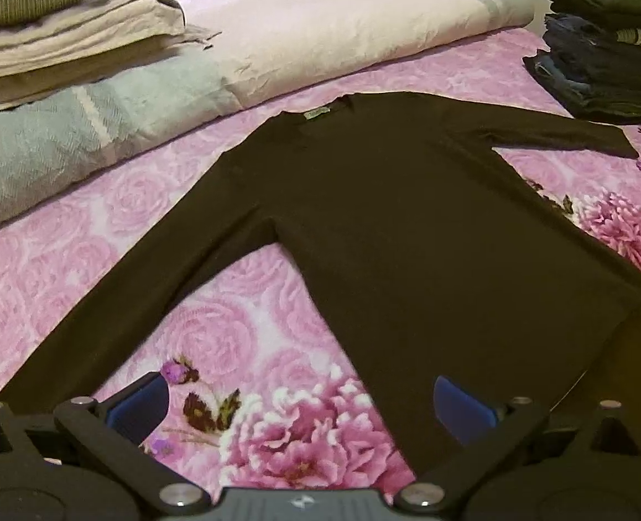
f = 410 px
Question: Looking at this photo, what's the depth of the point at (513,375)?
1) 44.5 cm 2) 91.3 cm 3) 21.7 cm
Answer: 1) 44.5 cm

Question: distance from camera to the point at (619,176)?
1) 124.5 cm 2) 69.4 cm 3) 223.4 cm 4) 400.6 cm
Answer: 2) 69.4 cm

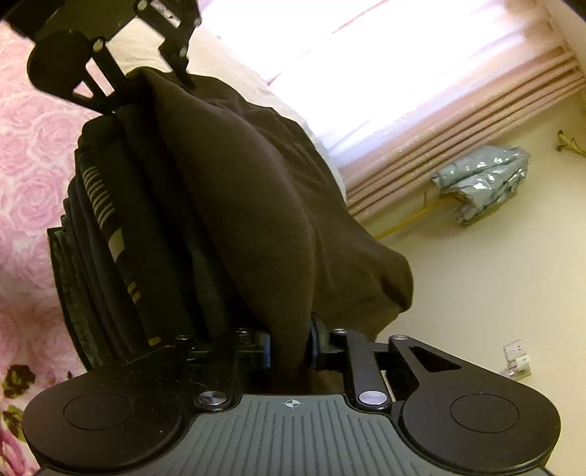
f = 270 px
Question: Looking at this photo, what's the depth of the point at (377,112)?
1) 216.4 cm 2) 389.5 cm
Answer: 1) 216.4 cm

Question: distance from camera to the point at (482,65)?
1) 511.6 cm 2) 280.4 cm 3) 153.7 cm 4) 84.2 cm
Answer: 3) 153.7 cm

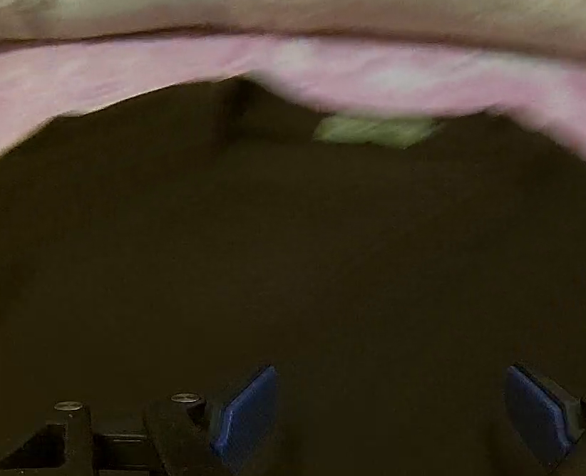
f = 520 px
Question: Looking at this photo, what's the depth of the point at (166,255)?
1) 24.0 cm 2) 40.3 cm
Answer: 1) 24.0 cm

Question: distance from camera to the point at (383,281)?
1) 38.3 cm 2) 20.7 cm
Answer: 2) 20.7 cm

